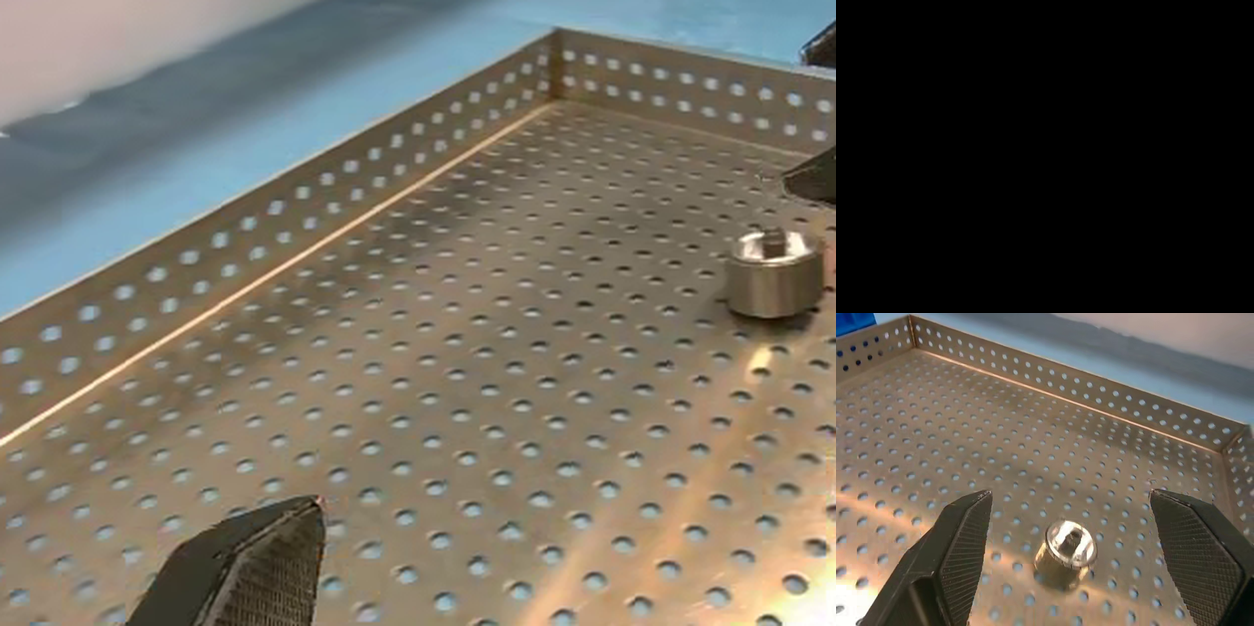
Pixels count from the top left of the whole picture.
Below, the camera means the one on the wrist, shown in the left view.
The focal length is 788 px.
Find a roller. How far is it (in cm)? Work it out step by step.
Location: (772, 272)
Edge pixels: (728, 274), (822, 274)
Size in pixels = 822 - 728 = 94 px
Real size: about 3.4 cm
Depth = focal length * real size / size in pixels = 788 * 3.4 / 94 = 28.5 cm
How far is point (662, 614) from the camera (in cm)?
20.1
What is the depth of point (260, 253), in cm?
32.2
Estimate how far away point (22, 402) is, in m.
0.270
